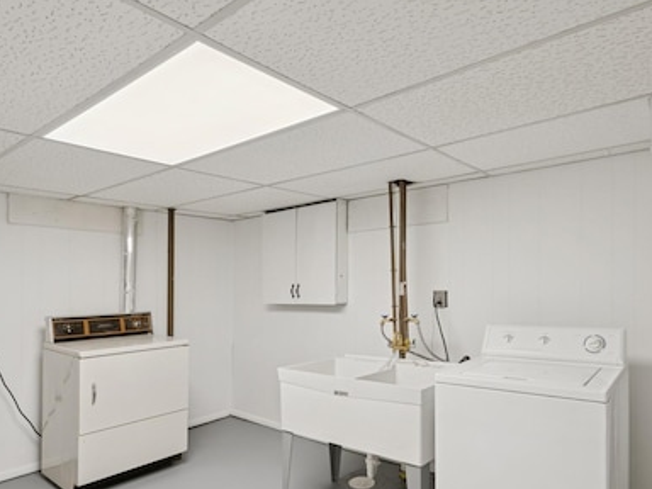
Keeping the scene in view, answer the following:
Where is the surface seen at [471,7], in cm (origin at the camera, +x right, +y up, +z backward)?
(37, 58, -115)

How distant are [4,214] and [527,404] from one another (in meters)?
3.54

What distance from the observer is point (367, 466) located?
9.45ft

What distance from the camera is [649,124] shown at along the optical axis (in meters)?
1.84

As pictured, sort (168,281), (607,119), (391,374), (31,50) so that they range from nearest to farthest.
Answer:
(31,50) < (607,119) < (391,374) < (168,281)

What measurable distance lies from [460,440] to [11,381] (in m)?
3.14

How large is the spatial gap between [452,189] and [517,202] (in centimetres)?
46

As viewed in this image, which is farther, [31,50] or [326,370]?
[326,370]

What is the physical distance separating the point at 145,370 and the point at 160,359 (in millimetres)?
126

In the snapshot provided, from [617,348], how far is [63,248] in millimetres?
3722

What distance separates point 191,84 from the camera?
181 centimetres

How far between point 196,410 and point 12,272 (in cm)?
181

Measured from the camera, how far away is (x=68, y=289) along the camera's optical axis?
366 cm

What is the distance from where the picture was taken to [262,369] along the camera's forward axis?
4.26 m

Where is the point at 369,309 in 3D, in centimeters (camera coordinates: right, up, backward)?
(35, -51, -342)

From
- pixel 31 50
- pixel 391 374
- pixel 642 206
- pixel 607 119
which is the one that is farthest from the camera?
pixel 391 374

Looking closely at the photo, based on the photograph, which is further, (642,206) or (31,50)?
(642,206)

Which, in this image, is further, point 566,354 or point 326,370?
point 326,370

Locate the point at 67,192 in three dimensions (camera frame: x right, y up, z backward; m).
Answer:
(-1.71, 0.32, -3.39)

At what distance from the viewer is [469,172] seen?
2.74 metres

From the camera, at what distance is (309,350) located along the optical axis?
3841mm

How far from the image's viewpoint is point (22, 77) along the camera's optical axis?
1641 mm

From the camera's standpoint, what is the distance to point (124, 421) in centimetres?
308
